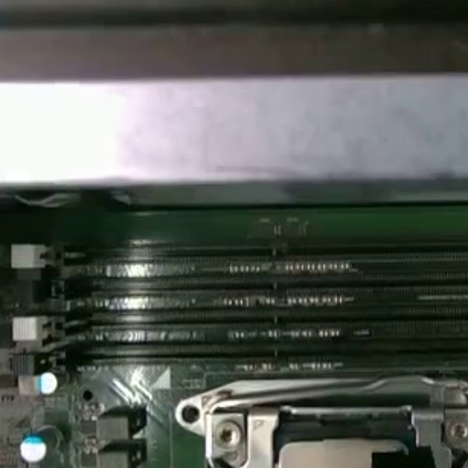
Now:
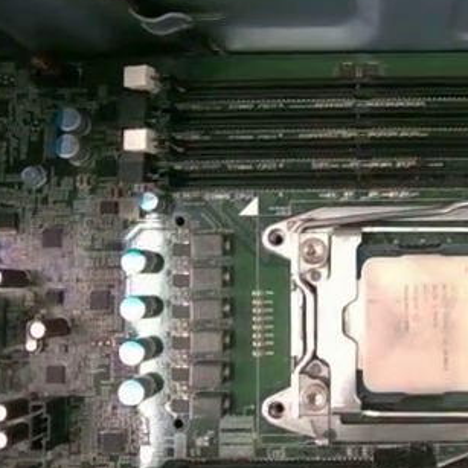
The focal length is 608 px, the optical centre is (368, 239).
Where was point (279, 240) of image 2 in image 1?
[193, 415]
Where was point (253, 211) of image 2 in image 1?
[165, 383]
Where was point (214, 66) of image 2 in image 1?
[115, 227]
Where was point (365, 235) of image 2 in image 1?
[283, 416]
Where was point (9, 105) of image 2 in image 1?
out of view
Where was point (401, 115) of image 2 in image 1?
[323, 281]
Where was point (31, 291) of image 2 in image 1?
out of view
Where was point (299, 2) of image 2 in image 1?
hidden
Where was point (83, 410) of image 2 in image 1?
out of view
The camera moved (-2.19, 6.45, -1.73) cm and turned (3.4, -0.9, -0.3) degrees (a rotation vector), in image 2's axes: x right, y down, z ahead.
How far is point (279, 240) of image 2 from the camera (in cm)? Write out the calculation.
Same point in image 1: (193, 415)
Lens distortion: small
Without the rotation = (193, 415) rotated by (-3.4, 0.9, 0.3) degrees = (199, 453)
Parallax in y = 453 − 240 = 213 px
Pixels from centre = 453 − 239 = 214 px
Depth = (focal length × move down − pixels from centre × move ahead) ÷ parallax = (608 × 6.45 − 214 × (-1.73)) ÷ 213 = (3921.6 − (-370.22)) ÷ 213 = 4291.82 ÷ 213 = 20.1 cm
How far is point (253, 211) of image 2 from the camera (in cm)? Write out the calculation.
Same point in image 1: (165, 383)
Lens distortion: small
Without the rotation = (165, 383) rotated by (-3.4, 0.9, 0.3) degrees = (172, 420)
Parallax in y = 420 − 211 = 209 px
Pixels from centre = 420 − 239 = 181 px
Depth = (focal length × move down − pixels from centre × move ahead) ÷ parallax = (608 × 6.45 − 181 × (-1.73)) ÷ 209 = (3921.6 − (-313.13)) ÷ 209 = 4234.73 ÷ 209 = 20.3 cm
